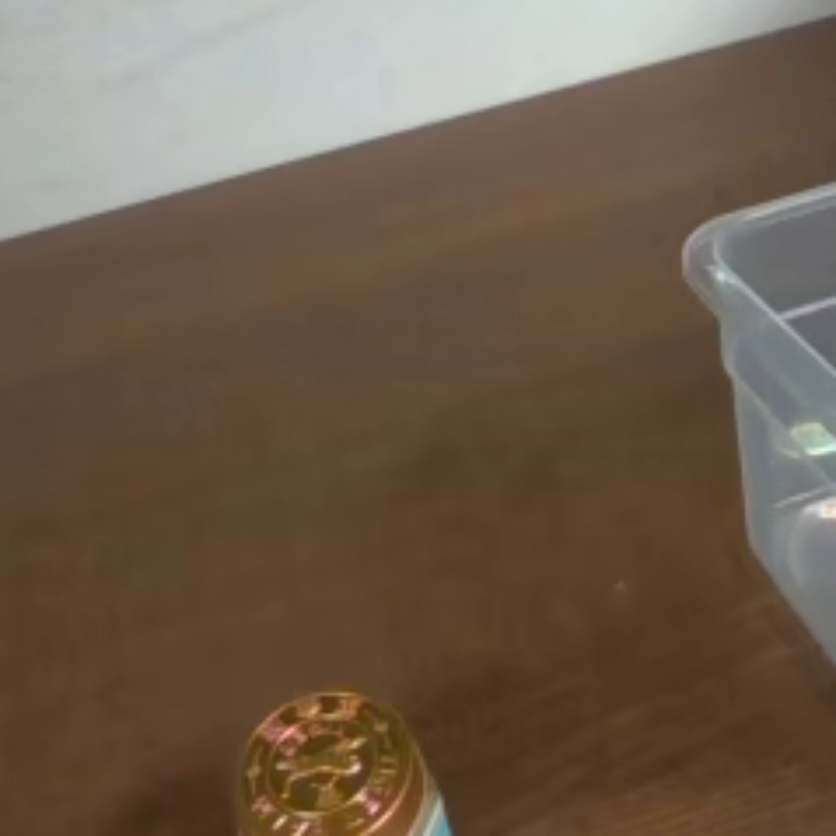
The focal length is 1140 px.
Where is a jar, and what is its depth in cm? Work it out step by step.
Location: (334, 799)
Opposite edges: (236, 794), (438, 794)
Apparent size = 438 - 236 = 202 px
Actual size ~ 4.1 cm
Distance = focal length * actual size / apparent size = 1140 * 4.1 / 202 = 23.1 cm
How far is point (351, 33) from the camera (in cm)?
60.7
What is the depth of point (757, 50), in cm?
64.4
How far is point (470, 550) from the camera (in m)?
0.348
